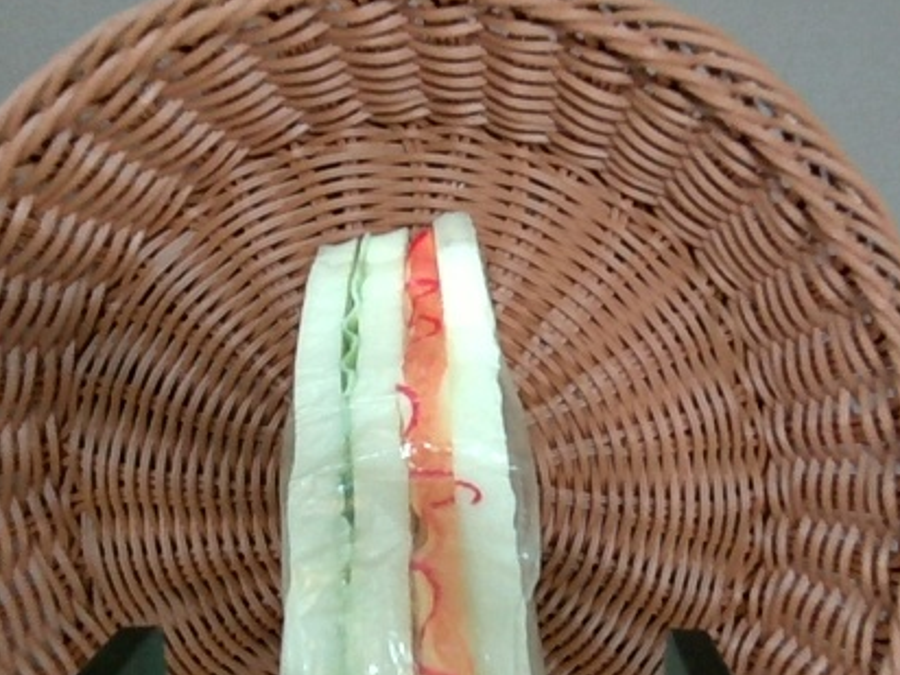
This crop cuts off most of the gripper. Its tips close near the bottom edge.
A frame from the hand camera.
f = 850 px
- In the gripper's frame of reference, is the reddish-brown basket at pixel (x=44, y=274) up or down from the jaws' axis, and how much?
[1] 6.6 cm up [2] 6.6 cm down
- [1] 6.6 cm up
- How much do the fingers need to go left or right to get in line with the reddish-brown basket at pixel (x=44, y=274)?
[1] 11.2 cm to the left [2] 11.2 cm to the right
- [1] 11.2 cm to the left
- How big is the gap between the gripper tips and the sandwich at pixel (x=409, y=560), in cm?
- 1.6 cm
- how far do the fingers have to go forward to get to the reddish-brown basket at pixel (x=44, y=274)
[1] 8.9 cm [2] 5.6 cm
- [1] 8.9 cm
